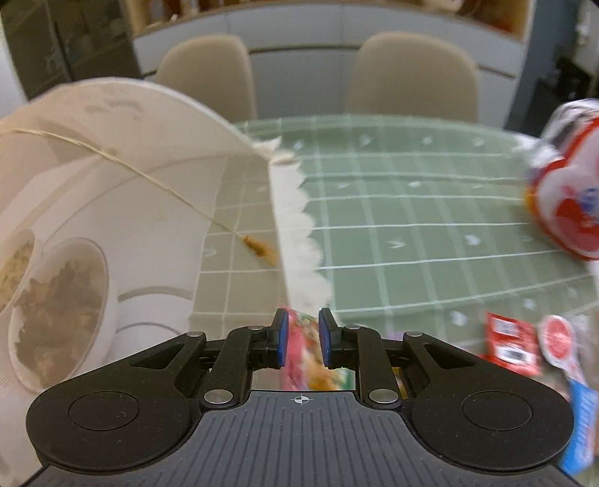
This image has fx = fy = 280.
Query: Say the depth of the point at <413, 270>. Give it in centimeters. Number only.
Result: 27.7
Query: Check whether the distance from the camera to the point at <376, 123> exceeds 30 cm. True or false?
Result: true
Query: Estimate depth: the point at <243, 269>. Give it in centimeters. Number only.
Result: 28.7
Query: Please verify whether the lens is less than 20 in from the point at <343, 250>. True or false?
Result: true
